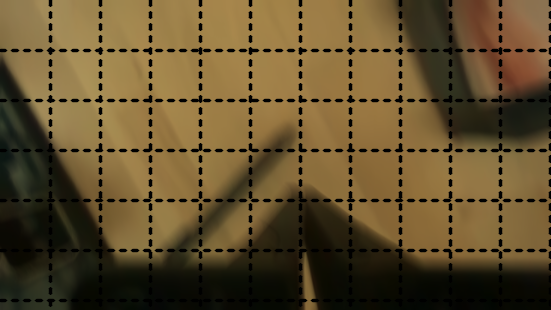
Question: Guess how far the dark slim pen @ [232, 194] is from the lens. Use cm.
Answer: 18.6 centimeters.

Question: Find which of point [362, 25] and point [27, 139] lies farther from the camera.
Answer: Point [27, 139].

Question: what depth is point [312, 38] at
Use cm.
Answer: 17.4 centimeters.

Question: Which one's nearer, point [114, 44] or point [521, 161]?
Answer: Point [521, 161].

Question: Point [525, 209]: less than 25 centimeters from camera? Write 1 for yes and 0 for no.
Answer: 1

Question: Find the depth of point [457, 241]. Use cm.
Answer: 17.2 centimeters.

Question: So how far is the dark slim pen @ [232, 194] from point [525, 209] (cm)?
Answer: 17.8 centimeters.

